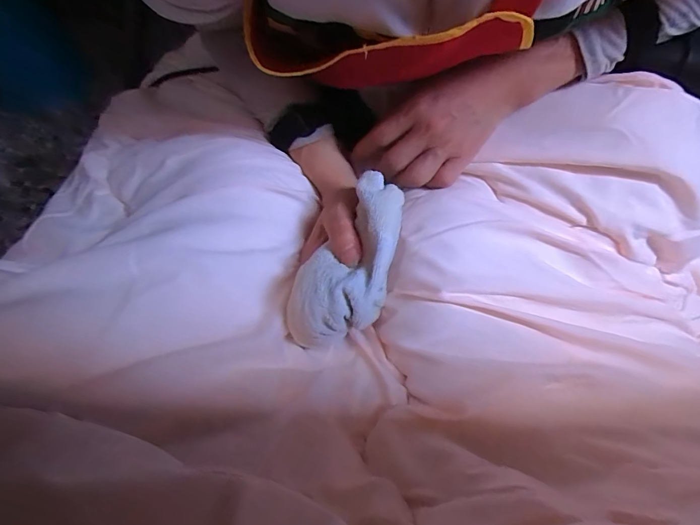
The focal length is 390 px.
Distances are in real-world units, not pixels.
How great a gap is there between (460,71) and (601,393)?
0.27 meters

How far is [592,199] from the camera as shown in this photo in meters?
0.31

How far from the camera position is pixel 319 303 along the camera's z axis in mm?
252

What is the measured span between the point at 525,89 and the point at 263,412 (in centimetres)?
30.2

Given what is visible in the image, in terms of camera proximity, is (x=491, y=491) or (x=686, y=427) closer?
(x=491, y=491)

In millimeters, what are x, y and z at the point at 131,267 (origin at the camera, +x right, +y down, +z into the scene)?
(-150, 3, 265)

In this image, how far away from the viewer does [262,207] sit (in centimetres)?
31.1

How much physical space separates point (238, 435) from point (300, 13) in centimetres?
25.5

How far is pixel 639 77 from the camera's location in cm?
30.7

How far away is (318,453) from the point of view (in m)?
0.20

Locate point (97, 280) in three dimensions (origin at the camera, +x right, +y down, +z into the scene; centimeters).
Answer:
(-17.0, 1.2, 26.0)

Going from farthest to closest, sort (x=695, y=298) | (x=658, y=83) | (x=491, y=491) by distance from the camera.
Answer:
(x=695, y=298) > (x=658, y=83) > (x=491, y=491)

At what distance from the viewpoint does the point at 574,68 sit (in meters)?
0.29

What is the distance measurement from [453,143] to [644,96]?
15.1cm

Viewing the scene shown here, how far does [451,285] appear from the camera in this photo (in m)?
0.28

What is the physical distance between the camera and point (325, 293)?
0.25 m

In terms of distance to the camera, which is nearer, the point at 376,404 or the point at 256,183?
the point at 376,404

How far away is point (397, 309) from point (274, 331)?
9.3cm

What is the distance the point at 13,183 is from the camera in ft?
3.88

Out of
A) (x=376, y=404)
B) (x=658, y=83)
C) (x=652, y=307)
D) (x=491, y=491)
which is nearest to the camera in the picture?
(x=491, y=491)

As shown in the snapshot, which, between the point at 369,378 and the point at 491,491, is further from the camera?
the point at 369,378

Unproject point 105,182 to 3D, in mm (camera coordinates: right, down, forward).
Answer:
(-236, -77, 373)

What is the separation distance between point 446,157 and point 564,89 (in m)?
0.11
